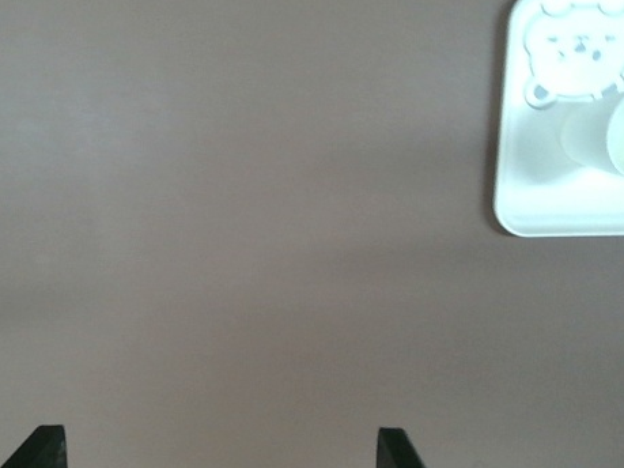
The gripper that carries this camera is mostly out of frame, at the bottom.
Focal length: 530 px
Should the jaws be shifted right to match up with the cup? yes
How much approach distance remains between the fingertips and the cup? roughly 28.4 cm
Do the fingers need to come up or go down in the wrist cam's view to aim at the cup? up
